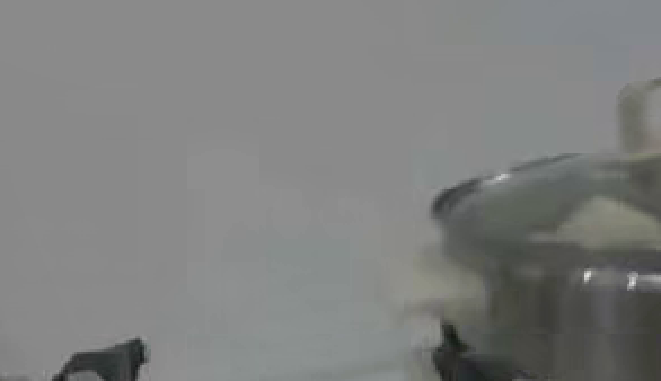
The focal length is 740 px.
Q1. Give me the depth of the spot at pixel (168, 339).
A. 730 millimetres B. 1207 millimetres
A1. A.

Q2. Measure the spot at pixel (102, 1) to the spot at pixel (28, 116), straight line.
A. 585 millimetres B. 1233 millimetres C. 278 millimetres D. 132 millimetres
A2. D.

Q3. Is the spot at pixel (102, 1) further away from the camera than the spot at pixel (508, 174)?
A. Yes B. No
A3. A.

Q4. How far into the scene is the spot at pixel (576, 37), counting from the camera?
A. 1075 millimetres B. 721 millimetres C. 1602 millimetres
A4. B.

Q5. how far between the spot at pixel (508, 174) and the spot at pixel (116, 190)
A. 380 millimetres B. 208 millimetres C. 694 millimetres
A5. A.

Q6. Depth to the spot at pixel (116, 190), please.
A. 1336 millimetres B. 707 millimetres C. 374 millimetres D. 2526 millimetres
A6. B.

